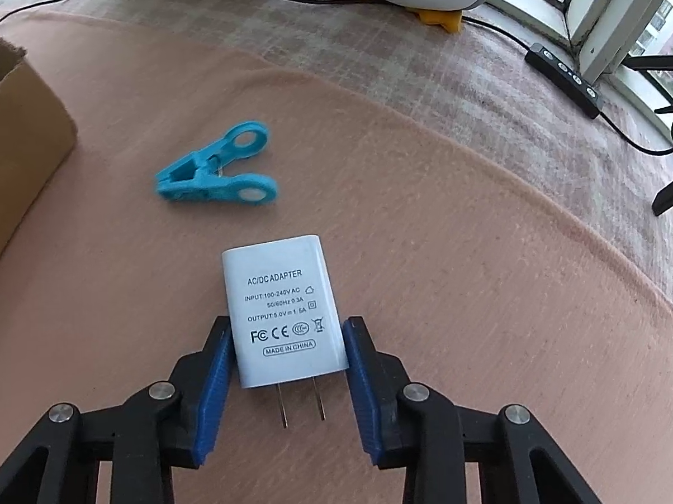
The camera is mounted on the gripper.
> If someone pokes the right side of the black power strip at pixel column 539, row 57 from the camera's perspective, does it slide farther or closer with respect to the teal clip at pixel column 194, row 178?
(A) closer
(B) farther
A
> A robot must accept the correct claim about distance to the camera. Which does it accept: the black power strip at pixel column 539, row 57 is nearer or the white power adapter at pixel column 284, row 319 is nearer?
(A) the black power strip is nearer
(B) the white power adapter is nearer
B
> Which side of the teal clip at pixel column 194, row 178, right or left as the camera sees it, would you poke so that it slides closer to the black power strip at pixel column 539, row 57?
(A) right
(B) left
B
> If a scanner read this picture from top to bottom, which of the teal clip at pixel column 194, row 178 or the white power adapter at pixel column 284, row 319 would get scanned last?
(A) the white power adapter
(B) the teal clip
A
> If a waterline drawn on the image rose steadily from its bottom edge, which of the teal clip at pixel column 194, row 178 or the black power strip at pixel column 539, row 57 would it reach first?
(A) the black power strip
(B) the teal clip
B
